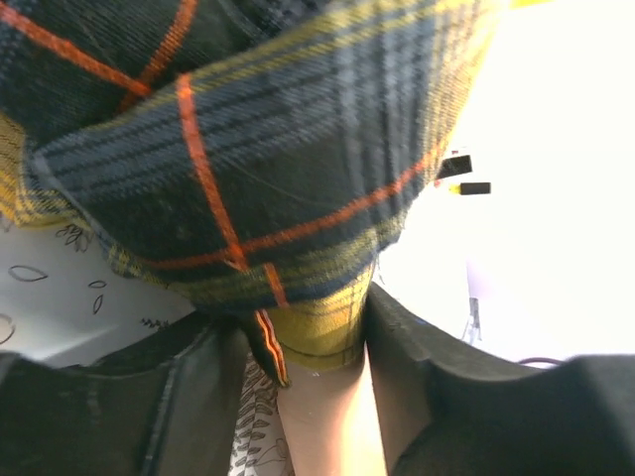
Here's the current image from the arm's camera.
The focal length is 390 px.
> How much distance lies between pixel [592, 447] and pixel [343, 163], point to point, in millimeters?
45 mm
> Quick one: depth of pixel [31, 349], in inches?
3.7 in
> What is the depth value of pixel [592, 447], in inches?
1.3 in
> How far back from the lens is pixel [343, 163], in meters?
0.060 m
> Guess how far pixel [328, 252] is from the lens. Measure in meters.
0.070 m
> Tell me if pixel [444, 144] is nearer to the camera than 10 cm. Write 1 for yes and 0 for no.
1
